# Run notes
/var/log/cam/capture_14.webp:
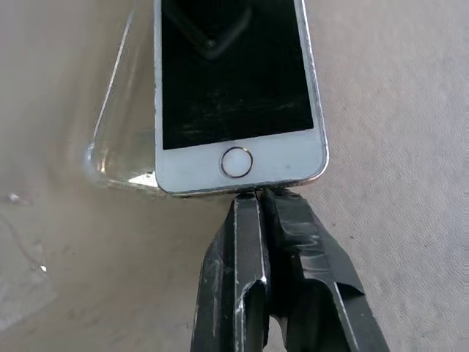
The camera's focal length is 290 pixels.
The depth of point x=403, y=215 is 10.3cm.
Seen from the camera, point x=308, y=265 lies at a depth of 6.0cm.
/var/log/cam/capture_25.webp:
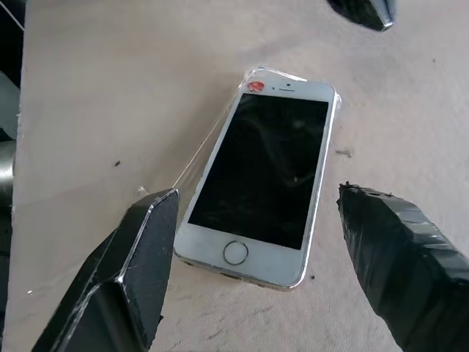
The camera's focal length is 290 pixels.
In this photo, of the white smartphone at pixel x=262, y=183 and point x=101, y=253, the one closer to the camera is point x=101, y=253.
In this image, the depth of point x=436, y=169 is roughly 15.7cm.
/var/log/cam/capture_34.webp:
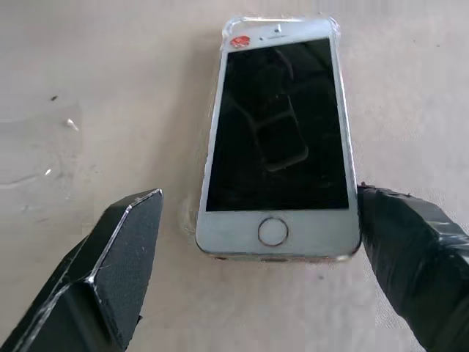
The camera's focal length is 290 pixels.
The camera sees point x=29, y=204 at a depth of 14.1cm.
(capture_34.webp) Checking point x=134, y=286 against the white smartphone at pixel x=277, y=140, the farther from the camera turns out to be the white smartphone at pixel x=277, y=140.
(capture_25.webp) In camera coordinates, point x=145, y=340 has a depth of 6.9cm.
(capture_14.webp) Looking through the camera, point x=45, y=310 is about 11.3cm away.
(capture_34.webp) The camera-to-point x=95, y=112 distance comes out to 16.0cm.
